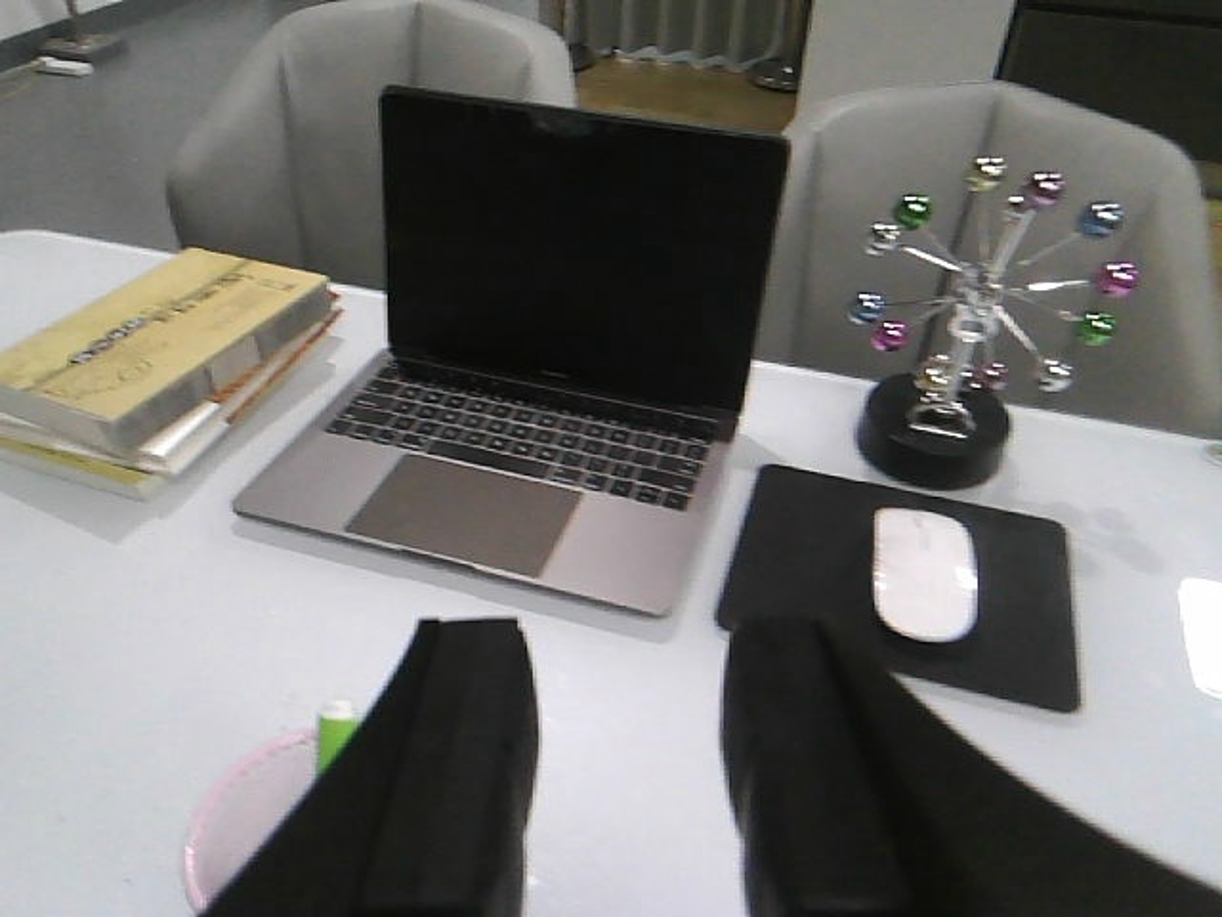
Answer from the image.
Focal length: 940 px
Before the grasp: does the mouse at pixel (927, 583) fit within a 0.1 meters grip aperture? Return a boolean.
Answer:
true
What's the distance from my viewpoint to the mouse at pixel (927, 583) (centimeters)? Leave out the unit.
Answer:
56.4
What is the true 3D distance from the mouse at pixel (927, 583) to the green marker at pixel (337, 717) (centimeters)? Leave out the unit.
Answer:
35.7
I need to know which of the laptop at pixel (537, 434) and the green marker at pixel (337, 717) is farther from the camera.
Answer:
laptop
